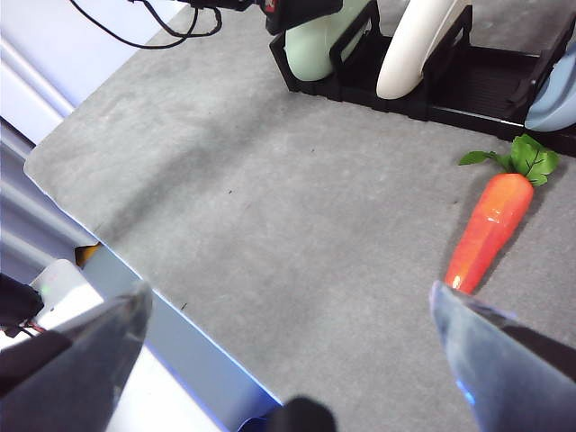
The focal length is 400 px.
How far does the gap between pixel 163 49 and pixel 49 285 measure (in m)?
0.515

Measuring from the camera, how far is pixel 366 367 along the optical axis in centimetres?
35.7

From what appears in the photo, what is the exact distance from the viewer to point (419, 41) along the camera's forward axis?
0.373 m

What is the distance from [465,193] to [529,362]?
1.152 feet

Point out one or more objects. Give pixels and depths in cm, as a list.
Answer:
- rack (450, 90): 48.6 cm
- table (253, 226): 49.0 cm
- carrot (490, 220): 35.8 cm

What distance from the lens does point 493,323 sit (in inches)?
4.06

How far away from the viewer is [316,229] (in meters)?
0.454

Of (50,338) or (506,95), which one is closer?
(50,338)

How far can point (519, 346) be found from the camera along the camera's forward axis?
9.2 centimetres

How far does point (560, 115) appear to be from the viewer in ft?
1.159

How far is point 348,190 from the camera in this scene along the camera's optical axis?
18.41 inches

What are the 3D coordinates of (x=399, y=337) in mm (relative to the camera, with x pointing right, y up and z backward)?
(92, -109, -361)

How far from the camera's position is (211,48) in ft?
2.514

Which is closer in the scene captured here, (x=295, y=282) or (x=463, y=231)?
(x=463, y=231)

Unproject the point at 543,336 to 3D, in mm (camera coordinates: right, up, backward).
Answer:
(60, -29, -98)

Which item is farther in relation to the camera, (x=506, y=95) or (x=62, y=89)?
(x=62, y=89)

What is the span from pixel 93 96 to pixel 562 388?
3.033ft

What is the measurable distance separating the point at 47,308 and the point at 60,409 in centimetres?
54.4
